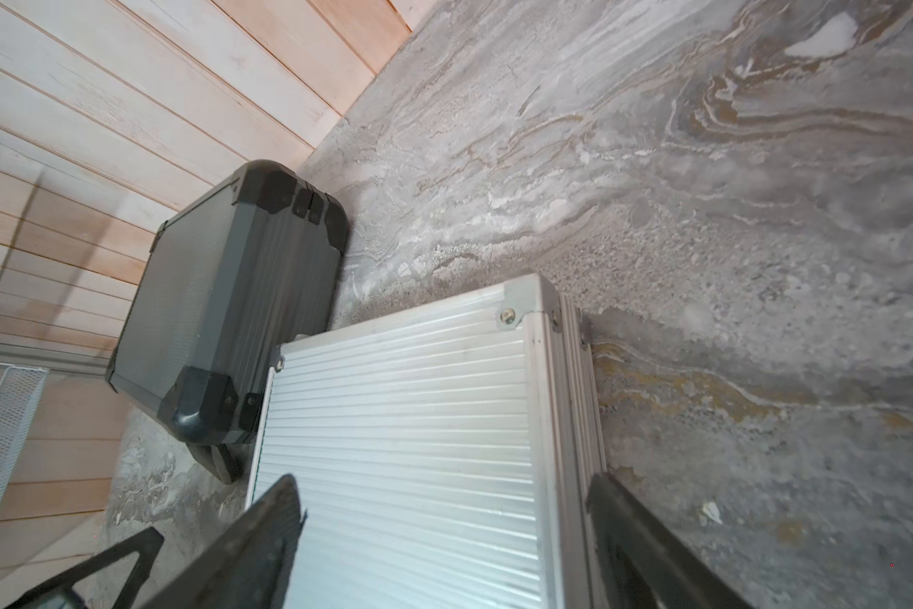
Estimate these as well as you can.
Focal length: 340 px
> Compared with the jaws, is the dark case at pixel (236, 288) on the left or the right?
Left
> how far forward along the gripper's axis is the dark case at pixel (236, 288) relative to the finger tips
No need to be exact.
17 cm
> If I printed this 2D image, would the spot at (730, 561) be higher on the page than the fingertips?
No
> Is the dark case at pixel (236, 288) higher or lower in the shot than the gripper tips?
Higher
